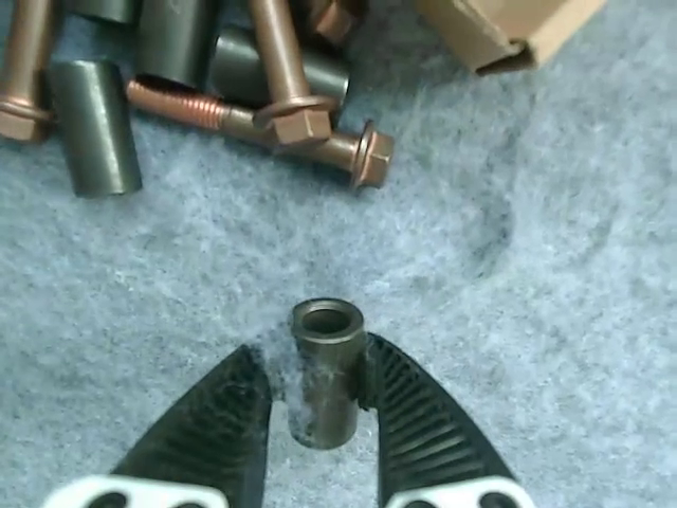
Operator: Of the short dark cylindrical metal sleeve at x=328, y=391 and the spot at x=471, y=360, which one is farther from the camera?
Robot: Probably the spot at x=471, y=360.
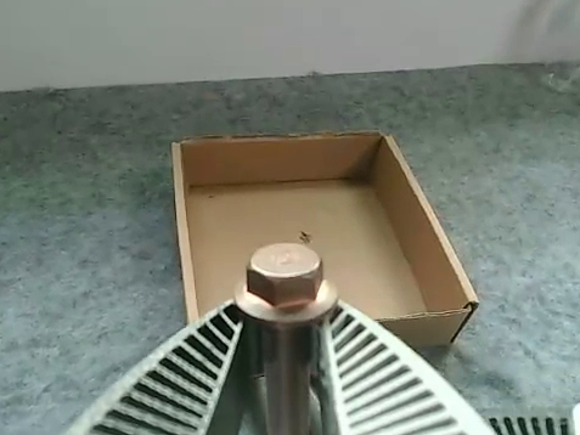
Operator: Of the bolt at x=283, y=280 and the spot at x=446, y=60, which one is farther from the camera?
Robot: Probably the spot at x=446, y=60.
